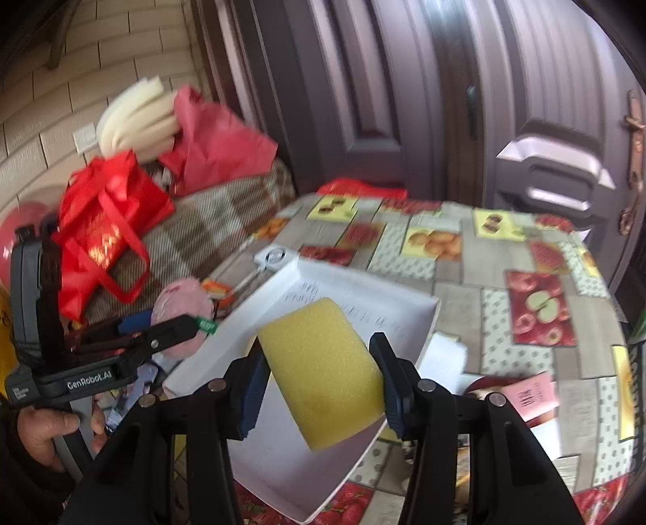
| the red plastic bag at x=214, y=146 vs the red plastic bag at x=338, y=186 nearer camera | The red plastic bag at x=214, y=146. |
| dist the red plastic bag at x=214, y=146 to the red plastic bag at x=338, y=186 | 50.5 cm. |
